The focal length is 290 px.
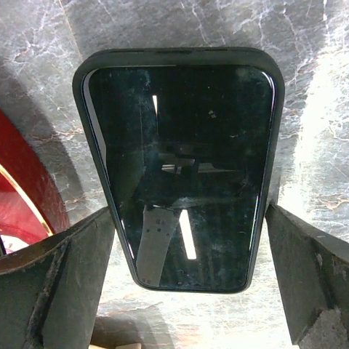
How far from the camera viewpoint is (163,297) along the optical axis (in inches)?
8.71

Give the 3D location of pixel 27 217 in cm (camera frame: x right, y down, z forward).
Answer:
(-8.5, 2.5, 17.2)

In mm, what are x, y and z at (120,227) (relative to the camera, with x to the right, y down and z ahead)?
(-27, 27, 146)

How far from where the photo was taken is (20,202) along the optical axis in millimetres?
163

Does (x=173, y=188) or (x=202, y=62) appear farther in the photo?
(x=173, y=188)

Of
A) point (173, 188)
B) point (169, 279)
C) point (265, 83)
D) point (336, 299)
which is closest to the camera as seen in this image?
point (336, 299)

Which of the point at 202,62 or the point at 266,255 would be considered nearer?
the point at 202,62

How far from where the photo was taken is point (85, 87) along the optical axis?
0.103 metres

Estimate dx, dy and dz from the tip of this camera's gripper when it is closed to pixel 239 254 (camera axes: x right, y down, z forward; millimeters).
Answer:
(25, 24, 0)

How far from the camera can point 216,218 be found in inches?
5.28

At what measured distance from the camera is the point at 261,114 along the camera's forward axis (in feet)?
0.330

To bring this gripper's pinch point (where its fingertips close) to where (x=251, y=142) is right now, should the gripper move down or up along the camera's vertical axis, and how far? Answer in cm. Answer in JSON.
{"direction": "up", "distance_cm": 3.1}

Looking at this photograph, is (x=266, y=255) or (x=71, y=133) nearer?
(x=71, y=133)

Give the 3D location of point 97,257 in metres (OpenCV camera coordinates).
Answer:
(-0.032, 0.035, 0.121)

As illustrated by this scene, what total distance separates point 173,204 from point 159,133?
0.037 m

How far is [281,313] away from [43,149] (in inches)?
8.09

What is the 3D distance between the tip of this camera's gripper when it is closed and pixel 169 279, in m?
0.049

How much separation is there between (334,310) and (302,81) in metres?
0.077

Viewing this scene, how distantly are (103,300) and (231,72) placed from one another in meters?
0.211

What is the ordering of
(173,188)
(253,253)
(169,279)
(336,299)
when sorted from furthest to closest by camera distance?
(169,279), (253,253), (173,188), (336,299)

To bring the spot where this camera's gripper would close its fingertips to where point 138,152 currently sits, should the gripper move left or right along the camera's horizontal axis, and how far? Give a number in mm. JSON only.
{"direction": "left", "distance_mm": 23}

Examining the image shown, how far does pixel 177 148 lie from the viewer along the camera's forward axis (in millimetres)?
113

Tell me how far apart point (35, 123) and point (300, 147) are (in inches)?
4.62

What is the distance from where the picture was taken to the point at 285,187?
0.442 feet

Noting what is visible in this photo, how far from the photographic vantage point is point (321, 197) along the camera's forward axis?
13.6cm

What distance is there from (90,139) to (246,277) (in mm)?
114

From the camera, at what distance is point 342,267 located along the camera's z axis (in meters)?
0.071
